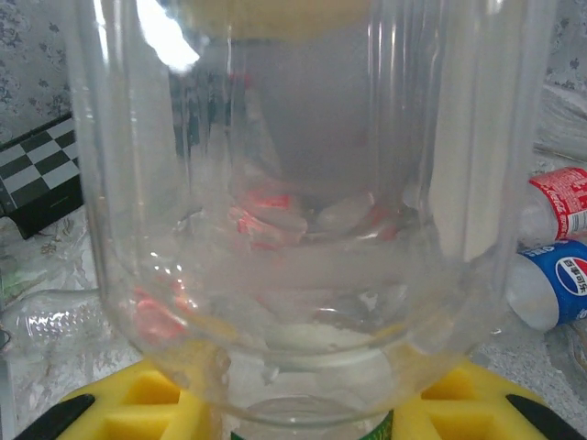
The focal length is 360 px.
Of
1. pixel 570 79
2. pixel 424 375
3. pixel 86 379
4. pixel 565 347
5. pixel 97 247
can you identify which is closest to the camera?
pixel 424 375

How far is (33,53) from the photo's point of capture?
0.539 meters

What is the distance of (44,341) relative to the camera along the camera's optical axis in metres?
0.333

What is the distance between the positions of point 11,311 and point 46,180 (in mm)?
169

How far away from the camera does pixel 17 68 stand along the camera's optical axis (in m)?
0.538

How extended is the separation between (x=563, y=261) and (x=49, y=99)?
28.19 inches

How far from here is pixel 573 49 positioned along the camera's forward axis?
476 mm

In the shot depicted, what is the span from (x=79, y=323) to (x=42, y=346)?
0.116ft

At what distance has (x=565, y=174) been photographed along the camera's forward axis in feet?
0.962

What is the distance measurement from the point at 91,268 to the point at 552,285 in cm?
42.1

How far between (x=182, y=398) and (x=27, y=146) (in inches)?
23.26

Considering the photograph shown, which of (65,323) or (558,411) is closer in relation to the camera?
(558,411)

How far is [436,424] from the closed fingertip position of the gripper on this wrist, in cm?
4.4

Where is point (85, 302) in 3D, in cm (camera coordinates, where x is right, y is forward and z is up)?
(-20.8, 35.3, -8.2)

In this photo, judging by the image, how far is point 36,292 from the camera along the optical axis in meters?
0.374

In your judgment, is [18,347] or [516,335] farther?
[18,347]

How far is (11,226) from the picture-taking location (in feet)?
1.476

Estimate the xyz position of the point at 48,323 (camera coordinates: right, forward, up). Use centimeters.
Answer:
(-24.0, 34.5, -10.0)

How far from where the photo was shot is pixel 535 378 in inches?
9.87

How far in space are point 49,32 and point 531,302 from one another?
2.295 ft

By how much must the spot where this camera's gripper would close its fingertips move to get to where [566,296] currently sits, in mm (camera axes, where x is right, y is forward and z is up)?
(178, 140, -15)

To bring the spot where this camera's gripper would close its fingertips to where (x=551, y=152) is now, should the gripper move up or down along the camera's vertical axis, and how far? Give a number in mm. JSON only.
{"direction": "up", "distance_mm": 112}

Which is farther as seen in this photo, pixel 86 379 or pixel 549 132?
pixel 549 132

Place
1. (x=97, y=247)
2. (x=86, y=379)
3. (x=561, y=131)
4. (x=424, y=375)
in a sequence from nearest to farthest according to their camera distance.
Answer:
(x=424, y=375), (x=86, y=379), (x=97, y=247), (x=561, y=131)

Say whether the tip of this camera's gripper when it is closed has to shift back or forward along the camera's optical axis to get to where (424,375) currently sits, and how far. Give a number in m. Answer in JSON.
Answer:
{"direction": "back", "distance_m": 0.025}

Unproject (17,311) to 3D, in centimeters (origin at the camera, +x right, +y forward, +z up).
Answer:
(-27.8, 35.6, -9.1)

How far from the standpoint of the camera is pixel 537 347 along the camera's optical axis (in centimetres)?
26.4
